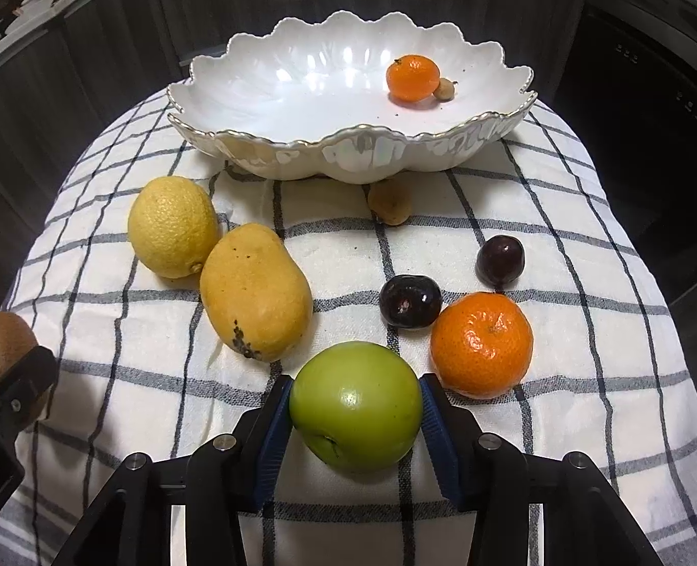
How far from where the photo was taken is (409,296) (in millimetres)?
138

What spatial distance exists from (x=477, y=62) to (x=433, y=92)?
0.061 metres

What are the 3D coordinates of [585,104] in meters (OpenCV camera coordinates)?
(0.529, -0.414, 0.473)

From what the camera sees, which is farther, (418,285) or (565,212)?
(565,212)

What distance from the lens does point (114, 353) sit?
0.146 meters

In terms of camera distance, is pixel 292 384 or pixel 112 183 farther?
pixel 112 183

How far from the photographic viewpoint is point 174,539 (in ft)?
0.310

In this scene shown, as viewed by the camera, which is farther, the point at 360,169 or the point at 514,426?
the point at 360,169

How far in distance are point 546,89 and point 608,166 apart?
31.4cm

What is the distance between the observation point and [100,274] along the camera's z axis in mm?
176

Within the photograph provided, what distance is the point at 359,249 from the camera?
7.01 inches

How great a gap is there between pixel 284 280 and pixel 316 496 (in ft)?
0.308

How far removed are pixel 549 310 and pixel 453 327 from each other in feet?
0.260

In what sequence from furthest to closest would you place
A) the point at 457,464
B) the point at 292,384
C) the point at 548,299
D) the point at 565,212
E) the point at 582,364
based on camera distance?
the point at 565,212
the point at 548,299
the point at 582,364
the point at 292,384
the point at 457,464

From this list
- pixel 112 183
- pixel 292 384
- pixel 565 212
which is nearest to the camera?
pixel 292 384

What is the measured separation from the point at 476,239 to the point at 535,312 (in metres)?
0.057

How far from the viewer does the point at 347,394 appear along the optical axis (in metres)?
0.091

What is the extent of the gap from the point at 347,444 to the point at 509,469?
49 mm

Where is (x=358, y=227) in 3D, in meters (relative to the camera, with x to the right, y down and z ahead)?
(0.006, -0.033, 0.186)

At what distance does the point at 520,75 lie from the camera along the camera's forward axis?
0.182m

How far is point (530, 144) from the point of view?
9.26 inches

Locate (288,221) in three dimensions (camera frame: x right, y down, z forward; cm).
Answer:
(-3.7, -3.8, 19.0)

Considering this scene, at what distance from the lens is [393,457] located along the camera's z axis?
0.090m
